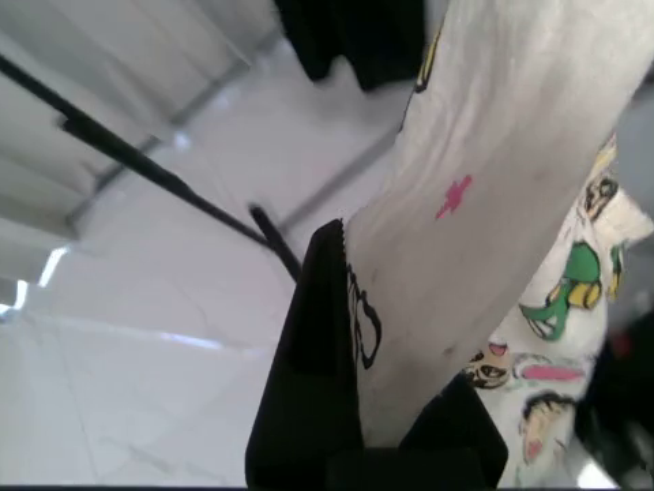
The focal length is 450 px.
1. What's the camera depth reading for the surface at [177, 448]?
122 centimetres
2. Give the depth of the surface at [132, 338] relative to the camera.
138 centimetres
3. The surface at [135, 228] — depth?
152 centimetres
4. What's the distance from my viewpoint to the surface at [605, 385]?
74 centimetres
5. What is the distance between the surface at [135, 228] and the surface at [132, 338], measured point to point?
39 centimetres
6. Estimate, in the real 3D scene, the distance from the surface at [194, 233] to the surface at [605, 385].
116 centimetres
